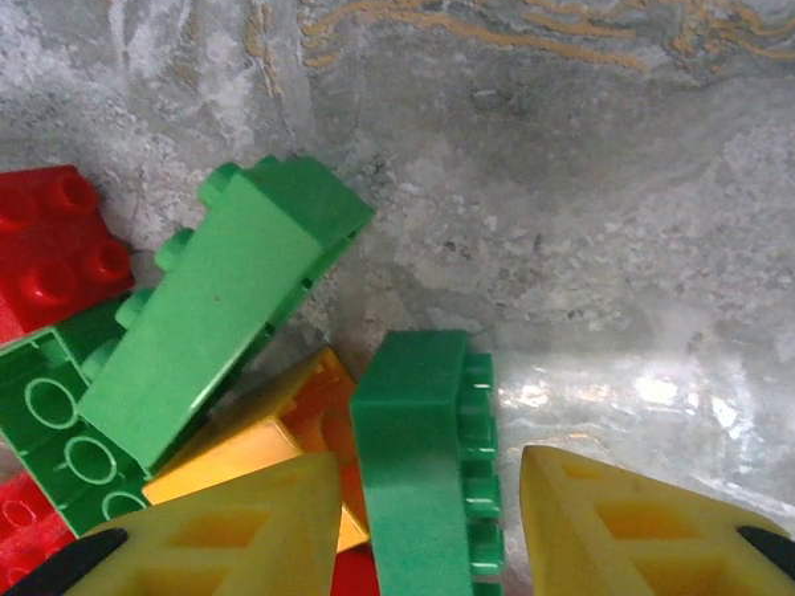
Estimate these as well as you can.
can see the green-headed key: no
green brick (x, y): 418,439
